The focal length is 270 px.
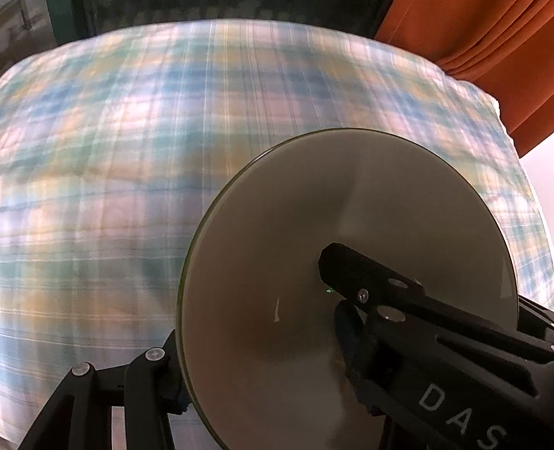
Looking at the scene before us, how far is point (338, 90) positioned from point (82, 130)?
1.068ft

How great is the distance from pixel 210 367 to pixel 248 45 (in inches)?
16.09

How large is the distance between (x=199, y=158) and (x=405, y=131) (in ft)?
0.917

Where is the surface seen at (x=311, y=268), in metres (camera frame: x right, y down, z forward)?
(0.016, 0.020, 0.122)

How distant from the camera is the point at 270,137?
26.5 centimetres

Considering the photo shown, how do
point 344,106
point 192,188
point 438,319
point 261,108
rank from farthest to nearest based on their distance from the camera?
1. point 344,106
2. point 261,108
3. point 192,188
4. point 438,319

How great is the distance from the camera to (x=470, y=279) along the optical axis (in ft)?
0.310

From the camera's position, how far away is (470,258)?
9.4 centimetres

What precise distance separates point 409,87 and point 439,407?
0.496m

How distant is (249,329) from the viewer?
0.098m

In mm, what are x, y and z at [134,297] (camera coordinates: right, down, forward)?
(-110, 55, 177)

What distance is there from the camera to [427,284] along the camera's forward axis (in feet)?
0.368

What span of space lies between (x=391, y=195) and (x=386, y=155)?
2.0 cm

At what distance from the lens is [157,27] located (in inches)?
12.27

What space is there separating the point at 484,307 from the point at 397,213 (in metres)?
0.062

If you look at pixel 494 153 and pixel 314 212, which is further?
pixel 494 153

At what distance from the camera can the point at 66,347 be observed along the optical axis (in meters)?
0.146

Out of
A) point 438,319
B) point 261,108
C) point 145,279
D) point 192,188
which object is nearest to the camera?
point 438,319

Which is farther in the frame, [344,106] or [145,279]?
[344,106]

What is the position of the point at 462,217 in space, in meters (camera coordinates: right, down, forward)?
(0.080, -0.004, 0.095)

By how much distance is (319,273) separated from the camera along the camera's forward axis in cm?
12.4

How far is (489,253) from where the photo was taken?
0.285 feet

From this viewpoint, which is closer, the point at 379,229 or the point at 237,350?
the point at 237,350
